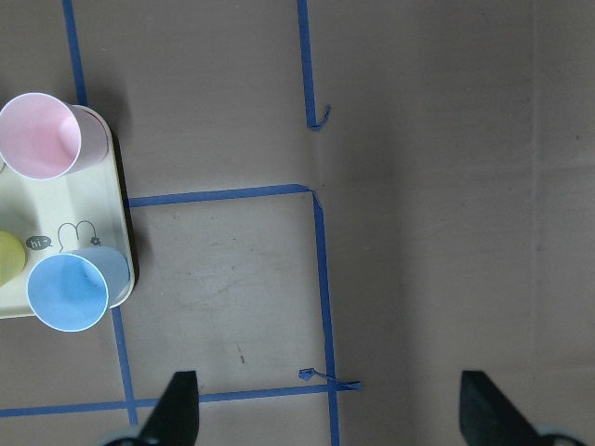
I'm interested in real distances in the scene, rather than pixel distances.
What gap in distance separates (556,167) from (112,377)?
558 millimetres

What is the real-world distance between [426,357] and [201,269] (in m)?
0.280

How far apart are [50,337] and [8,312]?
0.053 meters

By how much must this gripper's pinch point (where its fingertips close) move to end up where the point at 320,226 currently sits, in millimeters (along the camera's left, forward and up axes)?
(-10, 319, 56)

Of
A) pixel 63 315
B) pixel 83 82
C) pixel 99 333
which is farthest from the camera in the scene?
pixel 99 333

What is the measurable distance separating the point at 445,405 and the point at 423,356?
7.0cm

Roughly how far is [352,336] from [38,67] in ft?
1.478

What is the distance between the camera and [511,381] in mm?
512

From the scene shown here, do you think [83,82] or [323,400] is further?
[323,400]

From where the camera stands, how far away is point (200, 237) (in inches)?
18.92

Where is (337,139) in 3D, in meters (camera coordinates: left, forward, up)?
(-0.041, 0.464, 0.092)

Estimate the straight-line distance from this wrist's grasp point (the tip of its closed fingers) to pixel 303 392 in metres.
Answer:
0.379

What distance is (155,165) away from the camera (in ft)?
1.535

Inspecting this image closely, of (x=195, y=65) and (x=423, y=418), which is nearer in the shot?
(x=195, y=65)

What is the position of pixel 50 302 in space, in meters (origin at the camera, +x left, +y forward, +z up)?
(0.246, 0.425, -0.077)

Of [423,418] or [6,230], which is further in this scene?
[423,418]

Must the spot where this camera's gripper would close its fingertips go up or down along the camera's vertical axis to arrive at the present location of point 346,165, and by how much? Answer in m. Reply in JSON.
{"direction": "up", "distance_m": 0.122}

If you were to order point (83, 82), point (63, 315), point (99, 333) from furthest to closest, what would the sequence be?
point (99, 333), point (83, 82), point (63, 315)

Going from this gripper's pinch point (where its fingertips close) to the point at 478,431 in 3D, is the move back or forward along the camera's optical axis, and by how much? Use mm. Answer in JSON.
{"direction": "back", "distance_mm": 29}

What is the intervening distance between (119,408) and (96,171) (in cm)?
28.1

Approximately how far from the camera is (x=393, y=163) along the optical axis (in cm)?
46.9

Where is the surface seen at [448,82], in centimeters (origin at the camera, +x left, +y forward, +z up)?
(-15.7, 45.5, 15.1)

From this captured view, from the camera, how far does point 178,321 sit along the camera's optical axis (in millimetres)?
497

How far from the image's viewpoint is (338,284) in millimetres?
491

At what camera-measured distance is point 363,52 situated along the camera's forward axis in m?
0.450

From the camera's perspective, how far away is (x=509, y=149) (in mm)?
468

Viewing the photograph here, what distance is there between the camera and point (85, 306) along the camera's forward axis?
0.451 meters
